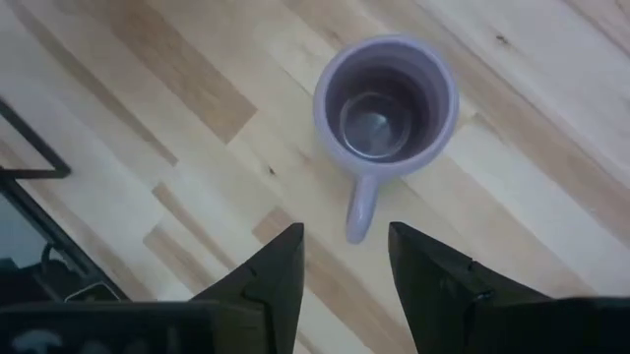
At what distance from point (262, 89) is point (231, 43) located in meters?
0.054

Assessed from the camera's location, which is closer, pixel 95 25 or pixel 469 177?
pixel 469 177

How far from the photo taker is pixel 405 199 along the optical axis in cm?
28.8

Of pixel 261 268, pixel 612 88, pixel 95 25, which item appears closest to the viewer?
pixel 261 268

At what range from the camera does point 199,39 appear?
1.002 ft

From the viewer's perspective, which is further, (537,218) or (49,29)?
(49,29)

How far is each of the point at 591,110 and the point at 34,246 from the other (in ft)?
1.790

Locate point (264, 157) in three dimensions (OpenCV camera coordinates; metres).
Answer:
(-0.049, -0.019, 0.302)

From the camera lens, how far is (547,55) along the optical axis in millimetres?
269

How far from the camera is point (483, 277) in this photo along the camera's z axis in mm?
66

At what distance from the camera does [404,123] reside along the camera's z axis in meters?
0.280

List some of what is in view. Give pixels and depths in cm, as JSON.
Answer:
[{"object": "purple ribbed mug", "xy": [387, 106], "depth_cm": 28.3}, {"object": "handle", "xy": [359, 207], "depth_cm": 19.6}]

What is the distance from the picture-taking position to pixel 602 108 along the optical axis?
0.266 meters

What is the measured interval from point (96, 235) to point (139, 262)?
0.053 meters

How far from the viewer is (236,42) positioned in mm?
301

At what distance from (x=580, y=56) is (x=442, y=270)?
0.993ft

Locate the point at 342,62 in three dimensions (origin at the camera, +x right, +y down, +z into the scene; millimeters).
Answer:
(15, -68, 188)

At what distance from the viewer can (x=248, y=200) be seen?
30.5 centimetres
